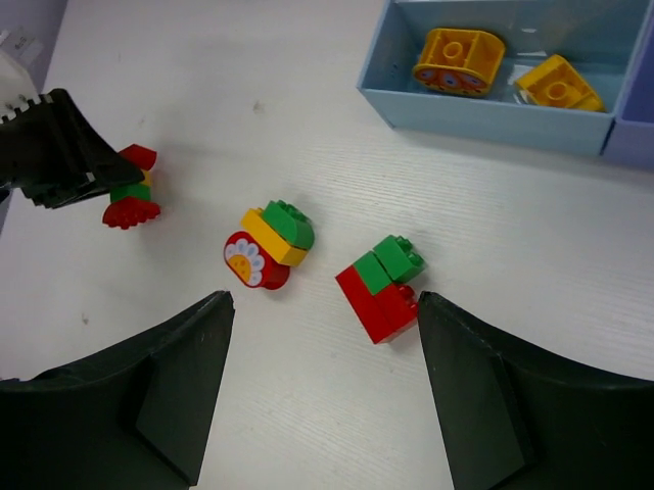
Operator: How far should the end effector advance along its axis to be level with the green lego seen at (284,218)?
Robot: Estimated 17.2 cm.
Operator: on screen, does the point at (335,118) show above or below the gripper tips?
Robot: In the frame, the point at (335,118) is above the gripper tips.
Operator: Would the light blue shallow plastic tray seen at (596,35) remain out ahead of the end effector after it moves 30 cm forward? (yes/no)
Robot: No
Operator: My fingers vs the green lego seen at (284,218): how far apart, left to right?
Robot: 3.6 cm left or so.
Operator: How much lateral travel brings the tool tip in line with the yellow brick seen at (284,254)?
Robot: Maybe 3.5 cm left.
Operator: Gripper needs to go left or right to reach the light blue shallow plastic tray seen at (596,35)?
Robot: Going by the photo, right.
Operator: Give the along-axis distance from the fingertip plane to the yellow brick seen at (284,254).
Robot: Looks like 14.4 cm.
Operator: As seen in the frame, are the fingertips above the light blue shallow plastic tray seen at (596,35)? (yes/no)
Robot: No.
